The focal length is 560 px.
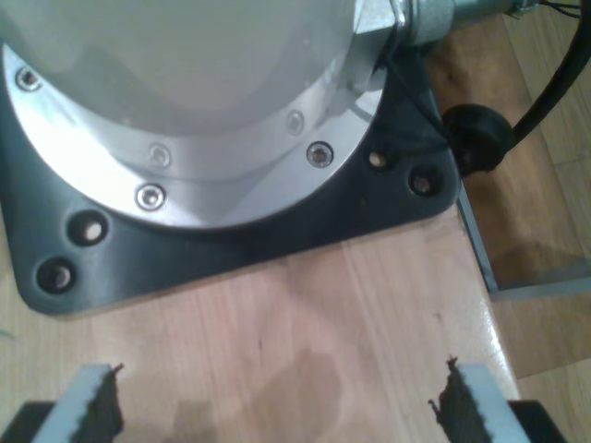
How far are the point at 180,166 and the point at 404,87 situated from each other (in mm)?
87

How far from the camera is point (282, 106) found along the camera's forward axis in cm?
10.7

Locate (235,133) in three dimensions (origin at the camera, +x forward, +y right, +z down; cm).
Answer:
(11.0, -1.2, -1.8)

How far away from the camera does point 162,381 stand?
0.181 meters

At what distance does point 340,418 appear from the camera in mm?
182

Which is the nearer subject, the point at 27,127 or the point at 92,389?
the point at 92,389

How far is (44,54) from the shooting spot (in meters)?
0.078

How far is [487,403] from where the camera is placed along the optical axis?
10.7 cm

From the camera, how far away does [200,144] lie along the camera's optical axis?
112 mm

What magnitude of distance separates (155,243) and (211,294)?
2.6 centimetres

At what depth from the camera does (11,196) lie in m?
0.183

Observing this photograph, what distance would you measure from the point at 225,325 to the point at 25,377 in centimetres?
6.4

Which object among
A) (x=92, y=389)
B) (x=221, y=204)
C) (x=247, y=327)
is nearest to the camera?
(x=92, y=389)

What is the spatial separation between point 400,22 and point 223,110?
68 mm

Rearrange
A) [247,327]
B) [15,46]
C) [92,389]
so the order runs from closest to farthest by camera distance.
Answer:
1. [15,46]
2. [92,389]
3. [247,327]

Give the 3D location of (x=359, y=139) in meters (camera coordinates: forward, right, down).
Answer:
(0.173, 0.019, -0.026)

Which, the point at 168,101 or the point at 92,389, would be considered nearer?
the point at 168,101

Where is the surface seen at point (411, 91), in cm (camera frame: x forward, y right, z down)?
(18.7, 3.8, -4.4)

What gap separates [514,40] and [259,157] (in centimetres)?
100.8

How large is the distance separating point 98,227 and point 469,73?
0.927 metres

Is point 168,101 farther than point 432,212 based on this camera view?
No

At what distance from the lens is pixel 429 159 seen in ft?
0.631

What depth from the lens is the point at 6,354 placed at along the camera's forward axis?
17.9 centimetres
